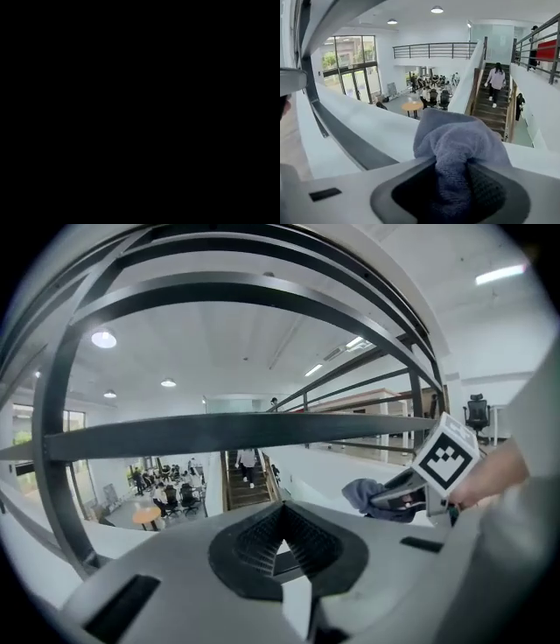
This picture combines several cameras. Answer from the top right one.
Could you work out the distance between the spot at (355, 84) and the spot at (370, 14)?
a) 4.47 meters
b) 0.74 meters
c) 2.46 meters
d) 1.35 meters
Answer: a) 4.47 meters
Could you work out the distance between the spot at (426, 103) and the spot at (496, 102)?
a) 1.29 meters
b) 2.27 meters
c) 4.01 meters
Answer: c) 4.01 meters
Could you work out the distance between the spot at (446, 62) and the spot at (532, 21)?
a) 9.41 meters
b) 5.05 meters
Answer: b) 5.05 meters
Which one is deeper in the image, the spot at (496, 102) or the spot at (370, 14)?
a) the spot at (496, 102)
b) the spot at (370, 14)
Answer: b) the spot at (370, 14)
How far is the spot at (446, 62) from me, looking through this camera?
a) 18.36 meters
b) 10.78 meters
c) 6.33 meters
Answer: c) 6.33 meters
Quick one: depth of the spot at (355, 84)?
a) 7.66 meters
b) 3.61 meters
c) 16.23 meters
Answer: a) 7.66 meters
